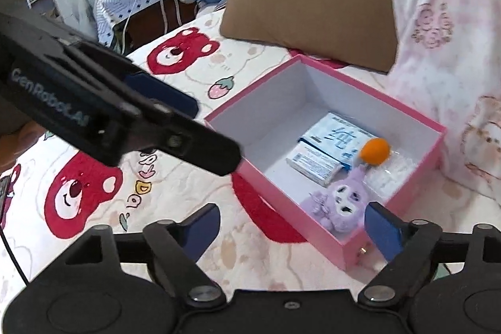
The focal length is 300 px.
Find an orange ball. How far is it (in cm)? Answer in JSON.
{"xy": [376, 150], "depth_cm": 41.8}
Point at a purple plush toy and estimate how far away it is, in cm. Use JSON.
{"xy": [338, 205], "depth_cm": 38.0}
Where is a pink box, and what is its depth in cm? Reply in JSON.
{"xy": [268, 116], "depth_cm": 52.7}
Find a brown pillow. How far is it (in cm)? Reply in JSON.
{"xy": [285, 1], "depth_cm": 64.2}
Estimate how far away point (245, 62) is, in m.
0.724
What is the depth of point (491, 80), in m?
0.324
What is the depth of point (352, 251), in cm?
30.7
